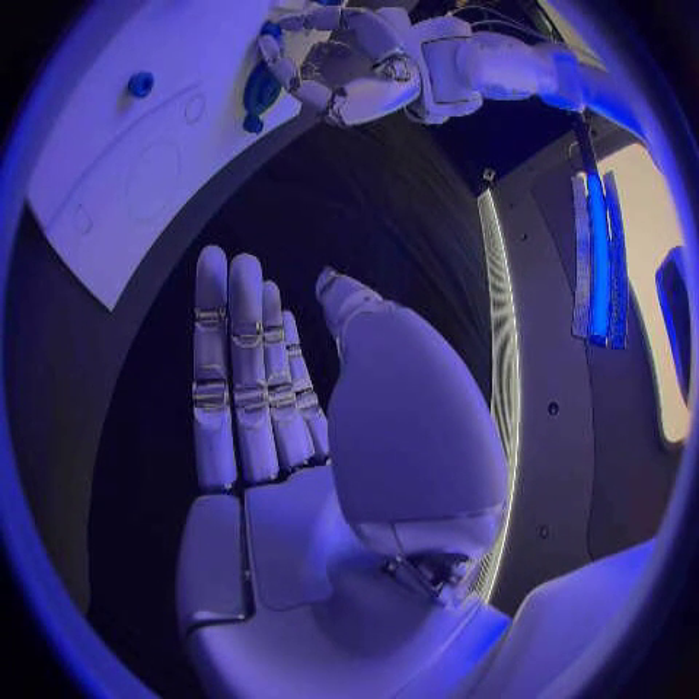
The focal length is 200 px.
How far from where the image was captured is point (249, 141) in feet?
0.658

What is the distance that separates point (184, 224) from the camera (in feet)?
0.583

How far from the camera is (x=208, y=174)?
0.544 feet

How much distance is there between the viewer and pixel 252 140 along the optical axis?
204 millimetres

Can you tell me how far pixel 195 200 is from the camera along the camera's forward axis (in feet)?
0.566

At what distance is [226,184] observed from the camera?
21.9 cm

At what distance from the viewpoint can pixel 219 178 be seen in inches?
7.54
